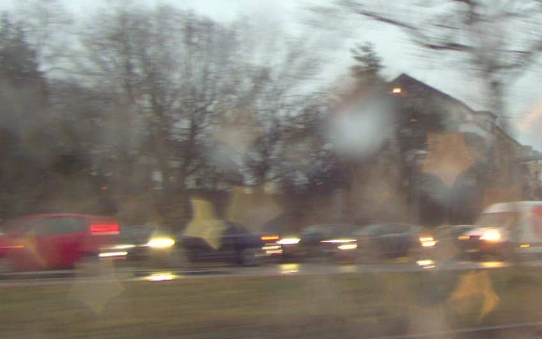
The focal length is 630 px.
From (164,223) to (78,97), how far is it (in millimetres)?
8015

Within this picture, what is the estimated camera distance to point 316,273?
44.9ft

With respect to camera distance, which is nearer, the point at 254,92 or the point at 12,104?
the point at 12,104

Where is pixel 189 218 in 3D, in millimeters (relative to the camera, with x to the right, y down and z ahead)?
(-4717, 2751, 37166)

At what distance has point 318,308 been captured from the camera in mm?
8956

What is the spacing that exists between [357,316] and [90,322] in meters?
3.39

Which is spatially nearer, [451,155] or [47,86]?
[47,86]

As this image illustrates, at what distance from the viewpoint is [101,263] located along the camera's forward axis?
16.4 m

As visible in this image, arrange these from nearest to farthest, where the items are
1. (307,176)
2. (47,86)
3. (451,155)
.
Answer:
(47,86) → (451,155) → (307,176)

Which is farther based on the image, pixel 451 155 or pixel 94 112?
pixel 451 155

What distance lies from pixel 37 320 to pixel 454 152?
126ft

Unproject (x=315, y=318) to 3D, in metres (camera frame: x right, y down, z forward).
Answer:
(0.54, 1.75, 7.56)

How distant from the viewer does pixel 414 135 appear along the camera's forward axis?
142ft

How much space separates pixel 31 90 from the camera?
105 feet

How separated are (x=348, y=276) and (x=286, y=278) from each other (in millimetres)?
1309

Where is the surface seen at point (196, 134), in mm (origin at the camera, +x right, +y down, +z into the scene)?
(-4674, -2110, 40775)

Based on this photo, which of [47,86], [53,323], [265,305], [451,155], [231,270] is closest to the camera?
[53,323]

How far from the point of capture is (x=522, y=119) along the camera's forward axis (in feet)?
50.5

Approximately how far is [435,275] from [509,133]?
365 cm

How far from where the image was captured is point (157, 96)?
3817 cm

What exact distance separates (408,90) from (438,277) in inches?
1182

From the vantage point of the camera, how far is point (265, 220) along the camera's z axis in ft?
125

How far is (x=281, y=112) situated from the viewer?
127ft
